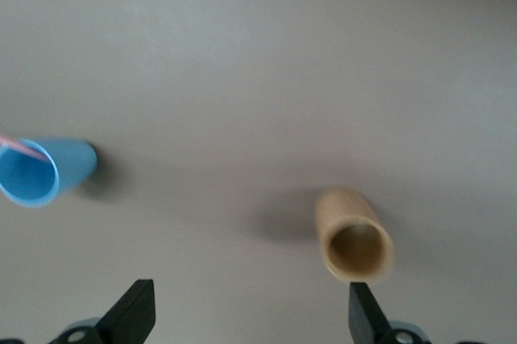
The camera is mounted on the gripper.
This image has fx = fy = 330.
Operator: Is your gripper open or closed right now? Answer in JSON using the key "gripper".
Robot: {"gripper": "open"}
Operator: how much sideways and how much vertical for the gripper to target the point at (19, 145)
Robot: left by 29.7 centimeters, up by 6.0 centimeters
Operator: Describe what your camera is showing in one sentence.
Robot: A blue cup with a thin pink object at its opening and a tan, wood-coloured cup are on a plain grey surface, with the black fingers of my gripper at the bottom edge.
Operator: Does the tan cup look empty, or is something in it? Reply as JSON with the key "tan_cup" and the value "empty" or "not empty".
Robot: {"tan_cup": "empty"}
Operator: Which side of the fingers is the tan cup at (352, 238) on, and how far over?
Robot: right by 12.3 centimeters
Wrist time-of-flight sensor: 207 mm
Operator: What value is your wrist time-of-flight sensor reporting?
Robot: My wrist time-of-flight sensor is reporting 207 mm.
